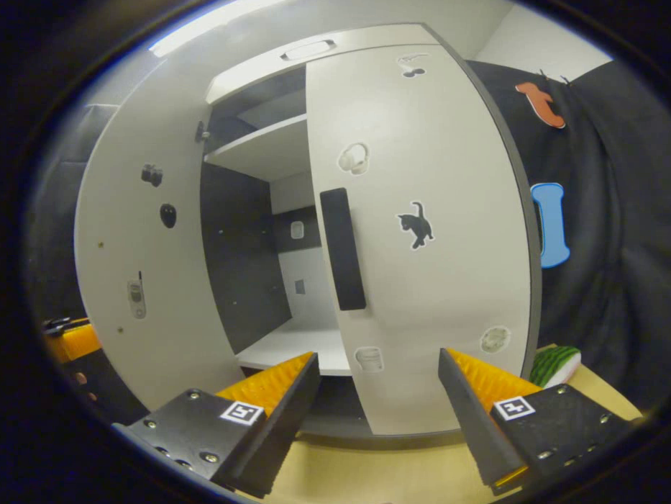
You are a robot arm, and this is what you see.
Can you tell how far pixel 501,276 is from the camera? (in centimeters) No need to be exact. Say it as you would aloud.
twenty-two centimetres
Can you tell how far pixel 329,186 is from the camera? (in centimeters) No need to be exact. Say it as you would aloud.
twenty-seven centimetres
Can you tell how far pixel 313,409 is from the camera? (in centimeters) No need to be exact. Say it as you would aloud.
forty-two centimetres
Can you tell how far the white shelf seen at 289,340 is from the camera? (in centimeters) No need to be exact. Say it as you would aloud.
forty-four centimetres
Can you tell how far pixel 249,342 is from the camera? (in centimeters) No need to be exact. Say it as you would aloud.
forty-three centimetres
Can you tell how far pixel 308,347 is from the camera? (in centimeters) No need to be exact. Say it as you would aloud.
thirty-nine centimetres
